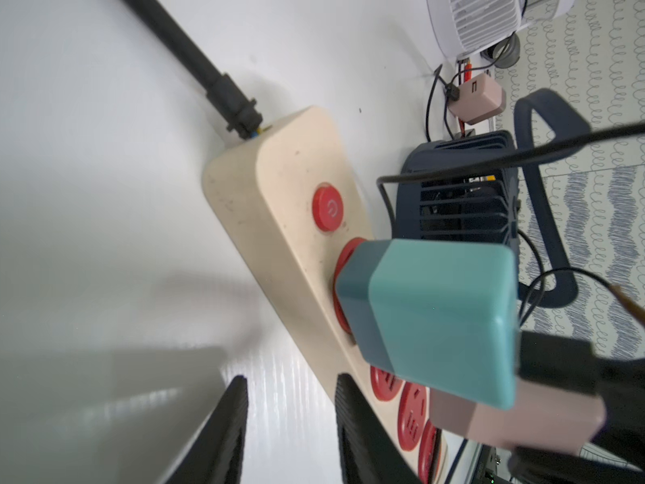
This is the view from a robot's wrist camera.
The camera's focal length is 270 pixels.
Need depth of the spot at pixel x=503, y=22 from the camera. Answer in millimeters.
about 293 mm

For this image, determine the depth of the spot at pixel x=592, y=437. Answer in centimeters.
about 9.8 cm

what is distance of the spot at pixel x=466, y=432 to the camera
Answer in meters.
about 0.120 m

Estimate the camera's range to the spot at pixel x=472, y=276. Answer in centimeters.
about 7.2 cm

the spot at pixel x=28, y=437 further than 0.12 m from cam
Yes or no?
no

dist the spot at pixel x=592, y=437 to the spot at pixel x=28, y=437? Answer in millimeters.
about 158 mm

